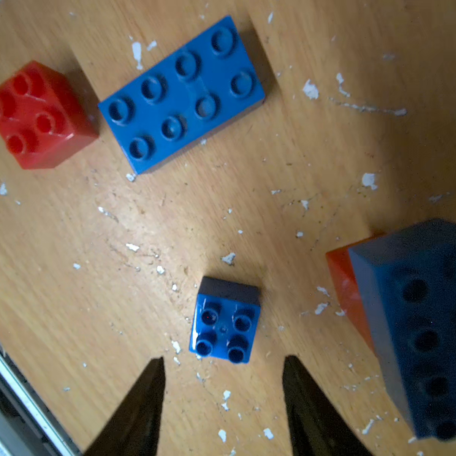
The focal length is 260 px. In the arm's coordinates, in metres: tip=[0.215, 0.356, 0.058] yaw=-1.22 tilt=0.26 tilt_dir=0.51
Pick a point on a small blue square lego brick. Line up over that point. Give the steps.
Small blue square lego brick: at (228, 307)
Going straight down, the gripper lands at: (221, 321)
Gap right in the picture ≈ 0.003 m
Gap up in the picture ≈ 0.006 m
Picture right, in the arm's axes = (cos(yaw), sin(yaw)) = (cos(-1.22), sin(-1.22)) = (0.344, -0.939)
Picture up, in the arm's axes = (-sin(yaw), cos(yaw)) = (0.939, 0.344)
Move = gap right × picture right + gap up × picture up = 0.003 × (0.344, -0.939) + 0.006 × (0.939, 0.344) = (0.007, -0.001) m
New position = tip + move = (0.215, 0.356) + (0.007, -0.001) = (0.222, 0.355) m
Length of the move = √(0.007² + (-0.001)²) = 0.007 m
Lined up before moving (within 0.02 m)? 0.007 < 0.02, so yes
